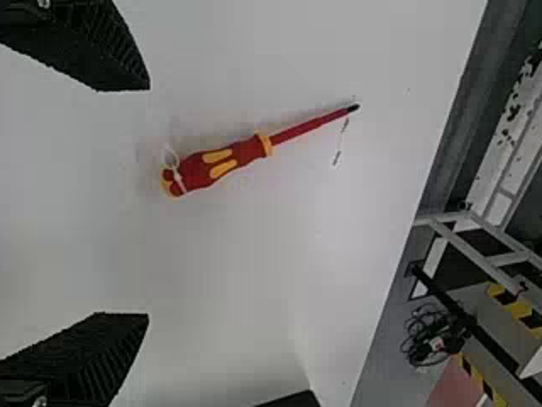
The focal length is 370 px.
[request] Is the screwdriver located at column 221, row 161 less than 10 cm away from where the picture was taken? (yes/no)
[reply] No.
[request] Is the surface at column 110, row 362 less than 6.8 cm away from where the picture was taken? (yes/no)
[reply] No.
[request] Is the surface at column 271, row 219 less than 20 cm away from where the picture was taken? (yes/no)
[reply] No.
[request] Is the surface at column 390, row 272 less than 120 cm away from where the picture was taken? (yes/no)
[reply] Yes.
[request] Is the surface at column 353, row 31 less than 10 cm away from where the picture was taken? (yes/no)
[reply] No.
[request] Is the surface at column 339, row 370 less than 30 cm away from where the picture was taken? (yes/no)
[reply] No.
